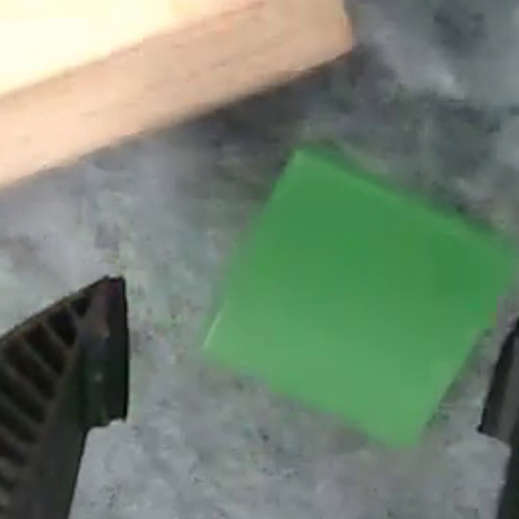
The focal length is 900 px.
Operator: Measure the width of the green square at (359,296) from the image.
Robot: About 3.7 centimeters.
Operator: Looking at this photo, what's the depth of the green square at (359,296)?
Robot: Close to 13.1 centimeters.
